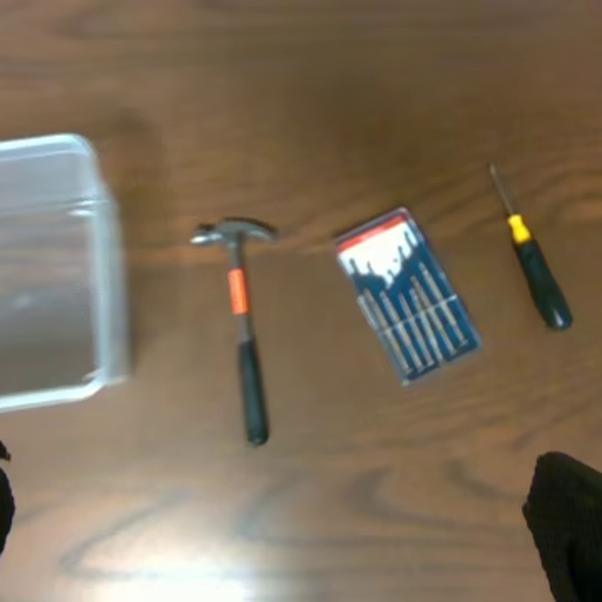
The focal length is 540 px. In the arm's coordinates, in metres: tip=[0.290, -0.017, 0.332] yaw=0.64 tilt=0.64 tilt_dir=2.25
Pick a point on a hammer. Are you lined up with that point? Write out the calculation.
Hammer: at (233, 231)
Where the gripper would land if lowered vertically: (279, 431)
Gap right in the image ≈ -0.039 m
Gap up in the image ≈ 0.166 m
Image right, in the arm's axes = (cos(yaw), sin(yaw)) = (cos(0.64), sin(0.64)) = (0.802, 0.597)
Image up, in the arm's axes = (-sin(yaw), cos(yaw)) = (-0.597, 0.802)
Move = gap right · image right + gap up · image up = -0.039 · (0.802, 0.597) + 0.166 · (-0.597, 0.802) = (-0.130, 0.110) m
New position = tip + move = (0.290, -0.017) + (-0.130, 0.110) = (0.160, 0.093) m
Distance to move = √((-0.130)² + 0.110²) = 0.170 m
Lined up (within 0.02 m)? 0.170 ≥ 0.02, so no
